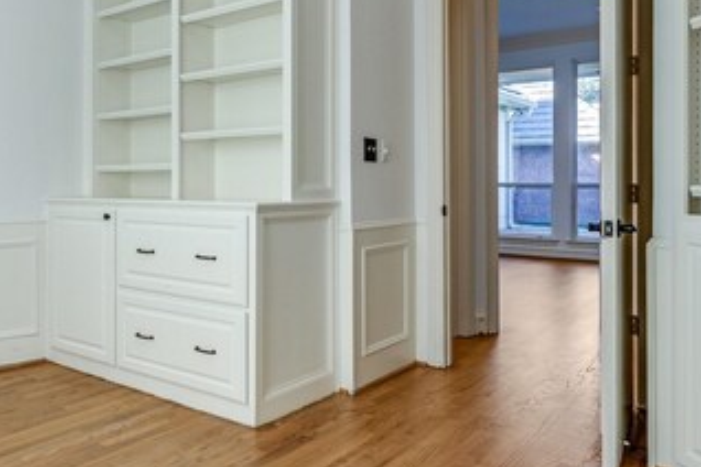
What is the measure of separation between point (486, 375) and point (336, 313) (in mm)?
940

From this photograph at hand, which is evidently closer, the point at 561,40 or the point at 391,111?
the point at 391,111

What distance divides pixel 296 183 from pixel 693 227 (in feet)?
4.81

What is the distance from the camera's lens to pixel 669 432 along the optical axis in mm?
2602

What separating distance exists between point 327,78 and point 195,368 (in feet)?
4.83

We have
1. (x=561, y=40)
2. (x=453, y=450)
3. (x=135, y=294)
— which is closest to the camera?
(x=453, y=450)

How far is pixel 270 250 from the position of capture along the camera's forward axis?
2.91m

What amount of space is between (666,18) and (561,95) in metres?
7.13

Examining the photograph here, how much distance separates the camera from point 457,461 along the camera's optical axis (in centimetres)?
265

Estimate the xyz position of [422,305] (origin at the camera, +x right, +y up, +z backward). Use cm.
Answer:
(36, -38, -390)

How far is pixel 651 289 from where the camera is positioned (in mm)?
2626

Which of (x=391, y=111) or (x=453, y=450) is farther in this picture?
(x=391, y=111)

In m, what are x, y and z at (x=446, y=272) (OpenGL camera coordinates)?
(0.48, -0.19, -3.84)

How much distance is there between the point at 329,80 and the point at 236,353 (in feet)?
4.38

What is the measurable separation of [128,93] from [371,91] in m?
1.57

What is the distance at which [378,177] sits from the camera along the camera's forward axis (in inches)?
138

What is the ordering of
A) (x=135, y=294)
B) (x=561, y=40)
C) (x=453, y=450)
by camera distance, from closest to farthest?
(x=453, y=450)
(x=135, y=294)
(x=561, y=40)

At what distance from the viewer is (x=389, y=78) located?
11.8ft

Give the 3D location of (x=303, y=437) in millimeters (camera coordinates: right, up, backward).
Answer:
(-204, -796, -2795)

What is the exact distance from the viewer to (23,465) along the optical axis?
7.80ft

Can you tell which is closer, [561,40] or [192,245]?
[192,245]

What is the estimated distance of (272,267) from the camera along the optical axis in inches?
116

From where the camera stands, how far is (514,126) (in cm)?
1018
